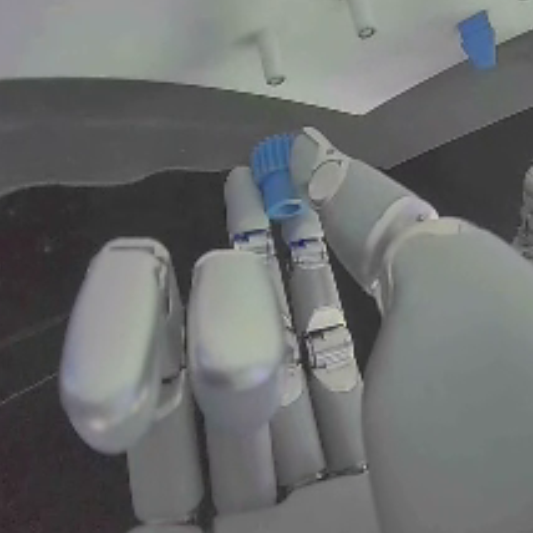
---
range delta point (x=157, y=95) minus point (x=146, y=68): 3.9 cm
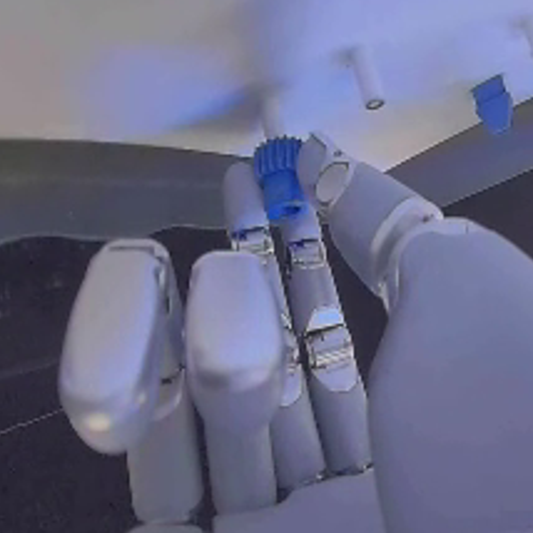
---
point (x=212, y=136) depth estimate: 14.7 cm
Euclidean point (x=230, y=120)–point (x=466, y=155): 26.2 cm
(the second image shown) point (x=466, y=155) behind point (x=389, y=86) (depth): 14.8 cm
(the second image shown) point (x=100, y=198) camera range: 18.4 cm
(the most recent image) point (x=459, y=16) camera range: 9.7 cm
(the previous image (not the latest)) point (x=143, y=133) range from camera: 20.2 cm
